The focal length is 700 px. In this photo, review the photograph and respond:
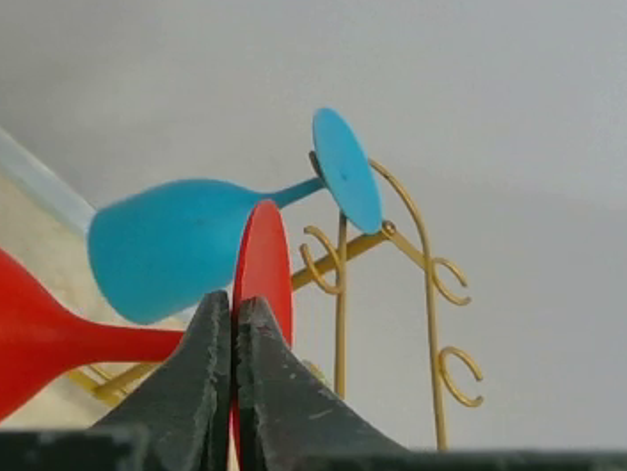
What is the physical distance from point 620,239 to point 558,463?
2.338 ft

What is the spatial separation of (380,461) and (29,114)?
0.658 m

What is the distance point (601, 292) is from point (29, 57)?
0.600 m

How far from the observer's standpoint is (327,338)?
2.622 ft

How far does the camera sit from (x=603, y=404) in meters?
0.855

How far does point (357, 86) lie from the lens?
1.949 feet

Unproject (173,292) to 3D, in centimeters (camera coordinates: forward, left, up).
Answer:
(41.6, 8.6, -3.4)

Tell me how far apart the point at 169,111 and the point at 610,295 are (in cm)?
47.9

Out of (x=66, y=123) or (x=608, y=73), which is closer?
(x=608, y=73)

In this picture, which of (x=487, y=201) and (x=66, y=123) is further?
(x=487, y=201)

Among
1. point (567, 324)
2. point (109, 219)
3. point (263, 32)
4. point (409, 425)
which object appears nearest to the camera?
point (109, 219)

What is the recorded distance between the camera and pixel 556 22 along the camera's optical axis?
21.70 inches

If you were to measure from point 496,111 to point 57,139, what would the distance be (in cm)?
39.9

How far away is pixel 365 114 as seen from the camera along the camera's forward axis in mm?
611

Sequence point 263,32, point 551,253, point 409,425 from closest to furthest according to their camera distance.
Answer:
1. point 263,32
2. point 551,253
3. point 409,425

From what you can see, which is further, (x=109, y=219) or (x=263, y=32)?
(x=263, y=32)

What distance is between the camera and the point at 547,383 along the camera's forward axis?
0.834 metres

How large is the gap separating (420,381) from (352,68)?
41.6 cm

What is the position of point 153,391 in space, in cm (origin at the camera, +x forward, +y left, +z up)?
(9.2, 2.2, -2.1)

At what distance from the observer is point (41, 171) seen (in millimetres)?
657

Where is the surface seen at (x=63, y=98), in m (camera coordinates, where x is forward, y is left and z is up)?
(0.611, 0.229, 0.125)

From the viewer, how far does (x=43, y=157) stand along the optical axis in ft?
2.145

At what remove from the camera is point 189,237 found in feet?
1.334
